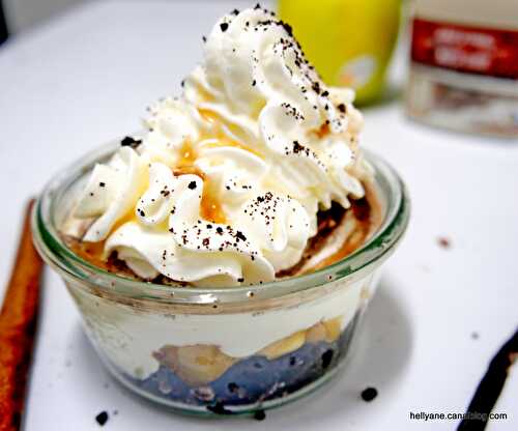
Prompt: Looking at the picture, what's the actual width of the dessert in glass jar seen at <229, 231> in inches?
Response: 4.0

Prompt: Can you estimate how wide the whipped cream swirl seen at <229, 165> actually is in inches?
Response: 2.9

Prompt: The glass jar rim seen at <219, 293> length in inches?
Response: 3.7

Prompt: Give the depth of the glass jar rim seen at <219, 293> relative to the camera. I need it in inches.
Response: 8.9

